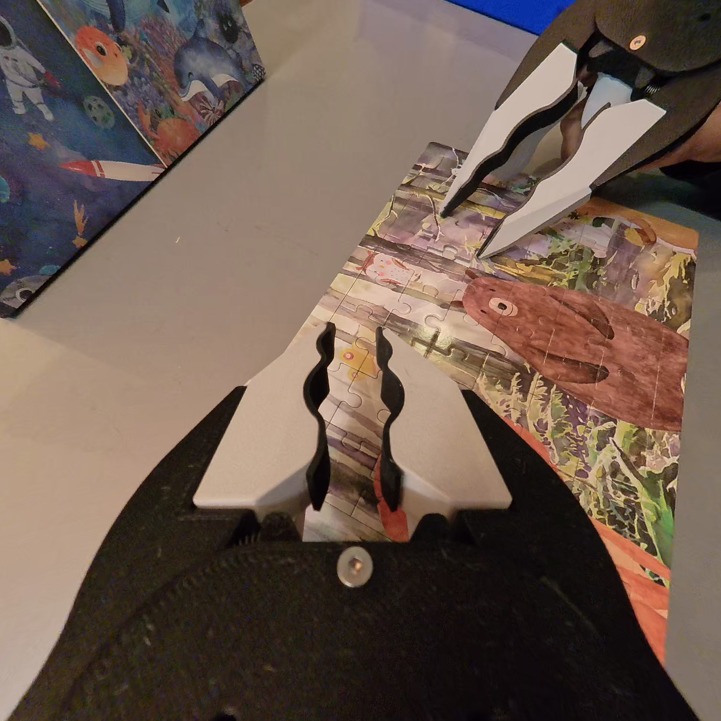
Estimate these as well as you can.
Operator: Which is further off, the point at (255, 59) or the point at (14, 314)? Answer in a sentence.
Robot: It's the point at (255, 59).
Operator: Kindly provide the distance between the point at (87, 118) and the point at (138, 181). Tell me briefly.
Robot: Looks like 3.9 cm.
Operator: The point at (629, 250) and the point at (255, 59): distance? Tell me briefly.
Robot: ~35.5 cm
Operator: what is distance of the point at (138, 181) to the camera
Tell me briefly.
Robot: 22.1 cm, roughly.
